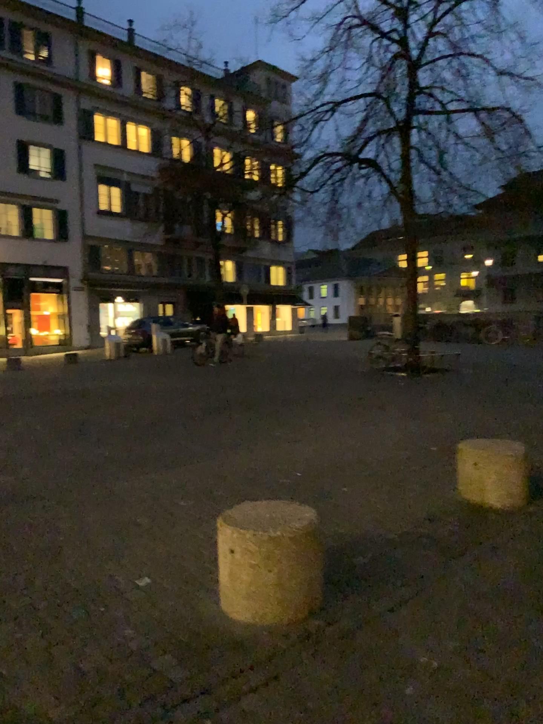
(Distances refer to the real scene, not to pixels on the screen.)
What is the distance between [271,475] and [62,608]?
234 cm

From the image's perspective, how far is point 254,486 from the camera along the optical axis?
15.1ft

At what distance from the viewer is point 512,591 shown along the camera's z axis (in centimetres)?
293

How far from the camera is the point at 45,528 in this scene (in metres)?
3.80

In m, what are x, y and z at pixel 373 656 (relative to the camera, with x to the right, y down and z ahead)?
(0.40, 1.18, 2.35)

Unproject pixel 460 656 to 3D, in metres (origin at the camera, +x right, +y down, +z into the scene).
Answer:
(0.75, 1.18, 2.35)

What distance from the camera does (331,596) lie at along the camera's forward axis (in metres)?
2.87

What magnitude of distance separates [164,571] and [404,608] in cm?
124

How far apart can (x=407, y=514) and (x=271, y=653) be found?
188cm

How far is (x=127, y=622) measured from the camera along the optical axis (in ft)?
8.62

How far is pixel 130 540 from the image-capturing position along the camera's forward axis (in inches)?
142

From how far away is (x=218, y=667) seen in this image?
2.28m

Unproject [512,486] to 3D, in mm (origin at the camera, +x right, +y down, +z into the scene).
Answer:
(1725, 945, 4285)

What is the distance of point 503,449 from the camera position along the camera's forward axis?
14.3 feet

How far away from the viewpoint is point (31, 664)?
2309mm
